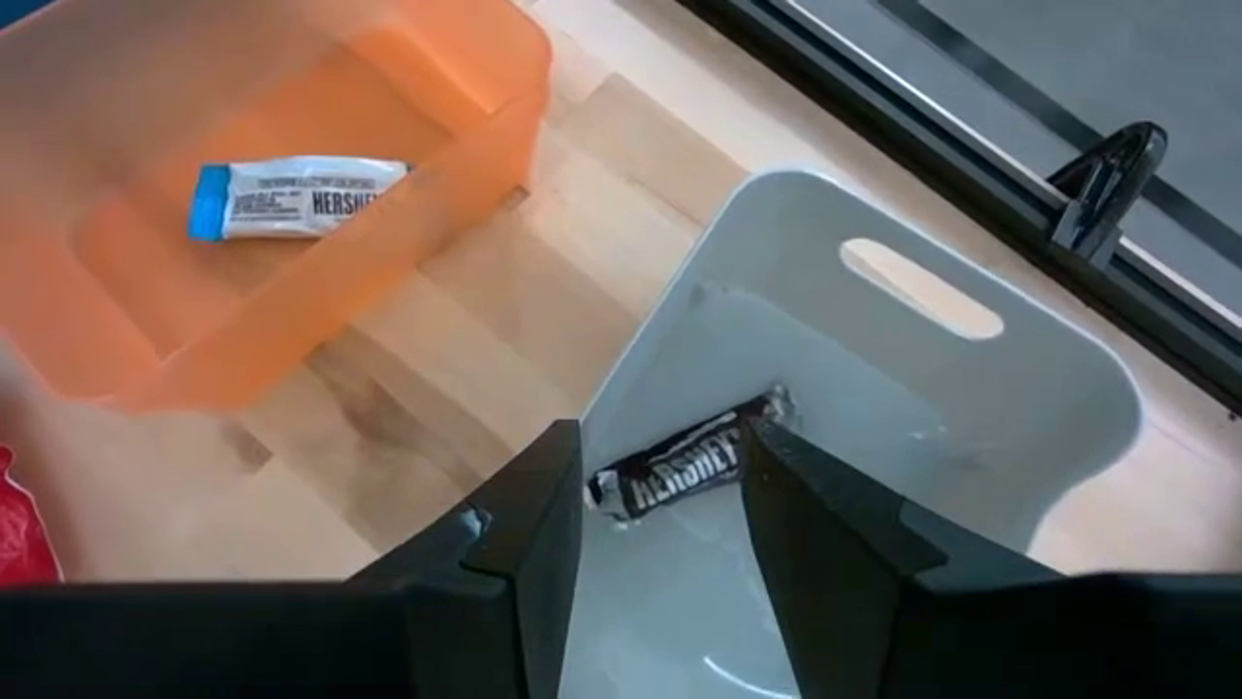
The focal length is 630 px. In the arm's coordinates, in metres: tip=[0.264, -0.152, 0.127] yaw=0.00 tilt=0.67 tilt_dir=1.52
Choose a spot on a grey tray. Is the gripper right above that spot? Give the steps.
Grey tray: at (971, 428)
Where the gripper would land: (637, 500)
Gap right in the picture ≈ 0.125 m
Gap up in the picture ≈ 0.027 m
Picture right, in the arm's axes = (cos(yaw), sin(yaw)) = (cos(0.00), sin(0.00)) = (1.000, 0.000)
Picture up, in the arm's axes = (-sin(yaw), cos(yaw)) = (0.000, 1.000)
Move = gap right × picture right + gap up × picture up = 0.125 × (1.000, 0.000) + 0.027 × (0.000, 1.000) = (0.125, 0.027) m
New position = tip + move = (0.264, -0.152) + (0.125, 0.027) = (0.389, -0.125) m
Distance to move = √(0.125² + 0.027²) = 0.128 m
Lined up (within 0.02 m)? 0.128 ≥ 0.02, so no
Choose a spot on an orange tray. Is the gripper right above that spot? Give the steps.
Orange tray: at (117, 350)
Where the gripper would land: (637, 500)
Gap right in the picture ≈ -0.196 m
Gap up in the picture ≈ 0.055 m
Picture right, in the arm's axes = (cos(yaw), sin(yaw)) = (cos(0.00), sin(0.00)) = (1.000, 0.000)
Picture up, in the arm's axes = (-sin(yaw), cos(yaw)) = (0.000, 1.000)
Move = gap right × picture right + gap up × picture up = -0.196 × (1.000, 0.000) + 0.055 × (0.000, 1.000) = (-0.196, 0.055) m
New position = tip + move = (0.264, -0.152) + (-0.196, 0.055) = (0.068, -0.097) m
Distance to move = √((-0.196)² + 0.055²) = 0.204 m
Lined up (within 0.02 m)? 0.204 ≥ 0.02, so no
